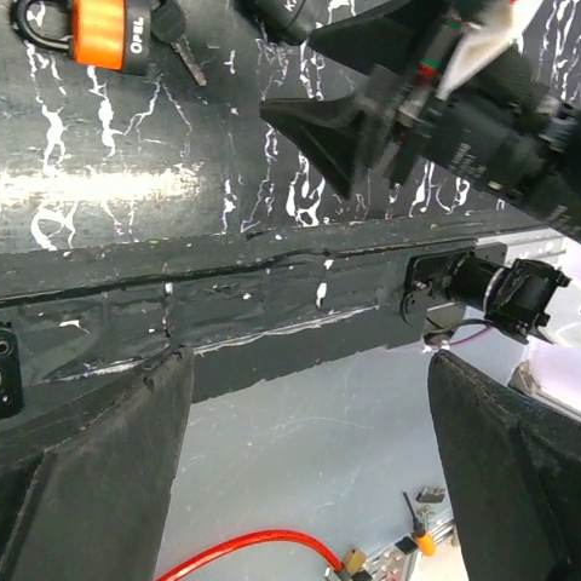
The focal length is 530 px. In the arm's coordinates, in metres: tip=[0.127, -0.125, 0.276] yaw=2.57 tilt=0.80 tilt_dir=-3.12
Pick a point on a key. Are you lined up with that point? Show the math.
Key: pixel (164, 29)
Going straight down, the gripper lands at: (41, 179)
Offset right in the picture ~ 0.095 m
Offset up in the picture ~ 0.085 m
Picture right, in the arm's axes = (cos(yaw), sin(yaw)) = (cos(2.57), sin(2.57)) = (-0.841, 0.541)
Picture up, in the arm's axes = (-sin(yaw), cos(yaw)) = (-0.541, -0.841)
Move = offset right * picture right + offset up * picture up = 0.095 * (-0.841, 0.541) + 0.085 * (-0.541, -0.841) = (-0.126, -0.020) m
Goal = tip + move = (0.127, -0.125) + (-0.126, -0.020) = (0.001, -0.145) m
Length of the move = sqrt((-0.126)**2 + (-0.020)**2) = 0.128 m
Lined up (within 0.02 m)? 0.128 >= 0.02, so no
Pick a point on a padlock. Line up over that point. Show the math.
Padlock: pixel (109, 41)
Going straight down, the gripper lands at: (41, 179)
Offset right in the picture ~ 0.049 m
Offset up in the picture ~ 0.079 m
Picture right, in the arm's axes = (cos(yaw), sin(yaw)) = (cos(2.57), sin(2.57)) = (-0.841, 0.541)
Picture up, in the arm's axes = (-sin(yaw), cos(yaw)) = (-0.541, -0.841)
Move = offset right * picture right + offset up * picture up = 0.049 * (-0.841, 0.541) + 0.079 * (-0.541, -0.841) = (-0.084, -0.040) m
Goal = tip + move = (0.127, -0.125) + (-0.084, -0.040) = (0.043, -0.165) m
Length of the move = sqrt((-0.084)**2 + (-0.040)**2) = 0.093 m
Lined up already (within 0.02 m)? 0.093 >= 0.02, so no
